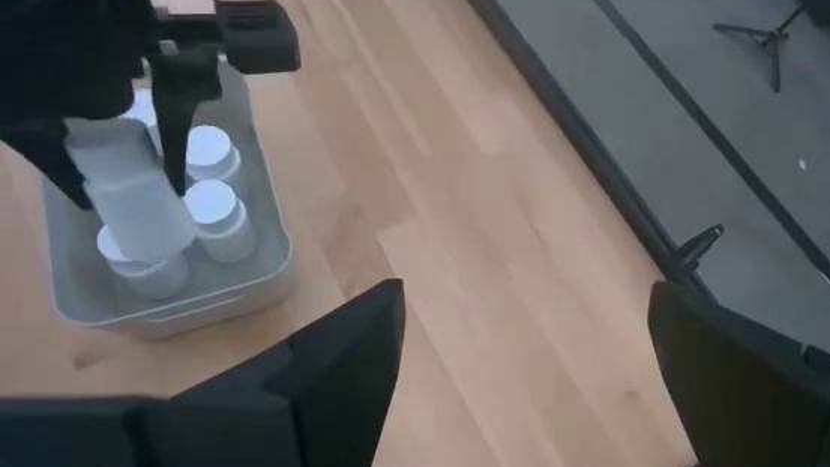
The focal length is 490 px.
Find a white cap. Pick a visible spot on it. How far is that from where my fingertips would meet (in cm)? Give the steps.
Where the fingertips would meet: at (529, 312), depth ≈ 10.9 cm
White cap: at (212, 200), depth ≈ 35.0 cm
Ahead = object depth − fingertip depth = 35.0 − 10.9 = 24.1 cm
Right of the fingertips ≈ -20.5 cm
Down from the fingertips ≈ -4.0 cm
Total distance = √(ahead² + right² + down²) = √(24.1² + (-20.5)² + (-4.0)²) = 31.9 cm
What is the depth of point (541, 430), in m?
0.408
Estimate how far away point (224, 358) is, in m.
0.374
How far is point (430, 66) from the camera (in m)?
0.545
